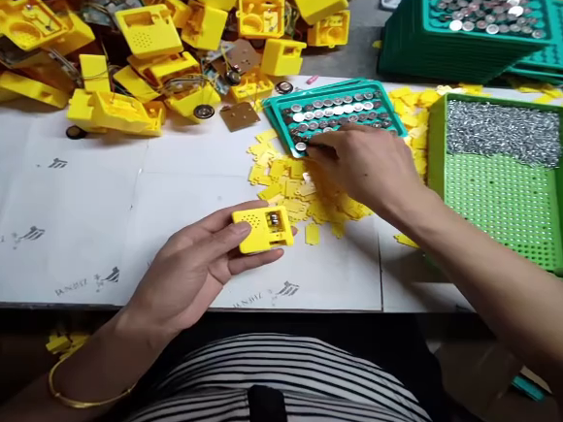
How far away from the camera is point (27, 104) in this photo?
311 mm

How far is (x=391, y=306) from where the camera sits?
33.1cm

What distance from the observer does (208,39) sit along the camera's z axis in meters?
0.255

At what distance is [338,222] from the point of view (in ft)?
1.082

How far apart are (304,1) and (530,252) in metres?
0.401

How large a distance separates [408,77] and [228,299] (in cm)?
38.5

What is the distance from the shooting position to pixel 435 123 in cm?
34.3

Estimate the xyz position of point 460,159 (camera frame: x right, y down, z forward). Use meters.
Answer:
(0.190, -0.074, 0.341)

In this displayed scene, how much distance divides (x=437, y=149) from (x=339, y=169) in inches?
5.60

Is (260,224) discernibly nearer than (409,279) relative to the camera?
Yes

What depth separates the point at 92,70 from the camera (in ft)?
0.855

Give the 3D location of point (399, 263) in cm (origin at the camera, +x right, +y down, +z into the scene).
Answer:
(11.7, 6.9, 33.5)

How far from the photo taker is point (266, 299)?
31.7 cm

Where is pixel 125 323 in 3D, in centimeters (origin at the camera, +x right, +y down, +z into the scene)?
(-10.4, 9.8, 21.5)

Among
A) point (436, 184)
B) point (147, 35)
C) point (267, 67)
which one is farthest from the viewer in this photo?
point (436, 184)

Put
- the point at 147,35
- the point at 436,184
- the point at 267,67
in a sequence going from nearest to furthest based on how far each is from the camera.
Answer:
1. the point at 147,35
2. the point at 267,67
3. the point at 436,184

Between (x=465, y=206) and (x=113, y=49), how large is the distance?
420 mm

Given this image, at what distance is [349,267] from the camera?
0.328 meters

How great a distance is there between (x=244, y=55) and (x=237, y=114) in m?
0.076

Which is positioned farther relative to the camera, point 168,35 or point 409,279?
point 409,279

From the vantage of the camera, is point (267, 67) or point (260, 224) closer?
point (260, 224)

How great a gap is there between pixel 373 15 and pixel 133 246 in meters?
0.466

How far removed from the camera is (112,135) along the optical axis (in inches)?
12.52
